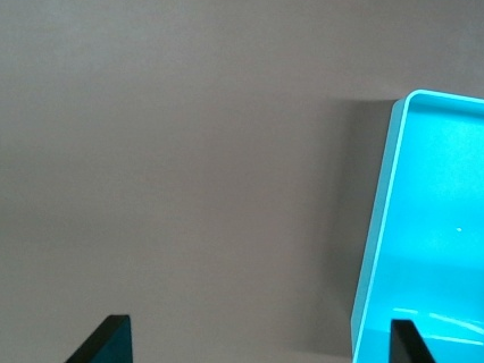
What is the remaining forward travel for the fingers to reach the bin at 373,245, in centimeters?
28.2 cm

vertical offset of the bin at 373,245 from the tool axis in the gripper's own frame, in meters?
0.055 m down

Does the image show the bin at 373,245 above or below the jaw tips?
above

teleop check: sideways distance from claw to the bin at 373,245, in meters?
0.095 m right

